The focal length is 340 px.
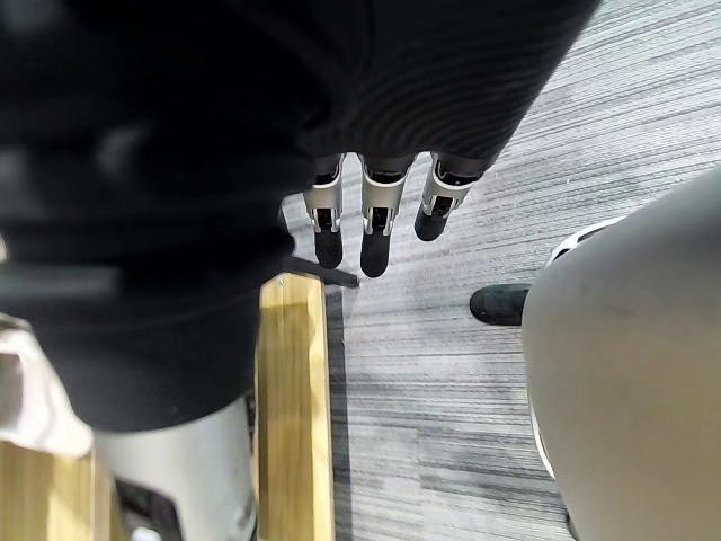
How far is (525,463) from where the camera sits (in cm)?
51.4

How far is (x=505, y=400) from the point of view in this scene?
1.754 ft

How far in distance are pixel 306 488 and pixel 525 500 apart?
343 millimetres

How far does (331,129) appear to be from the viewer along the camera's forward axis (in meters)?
0.06

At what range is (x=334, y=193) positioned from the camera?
0.407 feet

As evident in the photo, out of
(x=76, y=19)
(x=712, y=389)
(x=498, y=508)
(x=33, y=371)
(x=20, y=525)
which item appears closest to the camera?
(x=76, y=19)

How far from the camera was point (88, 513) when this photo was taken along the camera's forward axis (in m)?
0.29

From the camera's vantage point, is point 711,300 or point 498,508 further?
point 498,508

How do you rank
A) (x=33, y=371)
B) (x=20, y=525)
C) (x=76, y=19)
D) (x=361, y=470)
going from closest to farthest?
(x=76, y=19) < (x=33, y=371) < (x=20, y=525) < (x=361, y=470)

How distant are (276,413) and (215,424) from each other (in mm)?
609

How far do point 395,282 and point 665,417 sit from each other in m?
0.54

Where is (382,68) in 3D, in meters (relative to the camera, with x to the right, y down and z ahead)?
(0.005, -0.034, 0.053)

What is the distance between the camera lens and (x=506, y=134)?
0.269ft

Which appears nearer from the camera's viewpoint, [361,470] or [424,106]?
[424,106]

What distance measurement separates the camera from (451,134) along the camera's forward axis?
0.07m

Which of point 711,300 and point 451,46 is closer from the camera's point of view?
point 451,46

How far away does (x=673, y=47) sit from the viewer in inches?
18.33

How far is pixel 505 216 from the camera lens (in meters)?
0.56

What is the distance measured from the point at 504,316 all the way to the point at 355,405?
1.065ft

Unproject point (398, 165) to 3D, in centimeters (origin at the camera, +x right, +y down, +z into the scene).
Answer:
(1.5, -3.9, 11.0)

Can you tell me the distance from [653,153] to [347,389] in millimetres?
616

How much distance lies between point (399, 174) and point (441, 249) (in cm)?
50.1

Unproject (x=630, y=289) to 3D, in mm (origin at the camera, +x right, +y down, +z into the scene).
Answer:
(100, 1, 122)
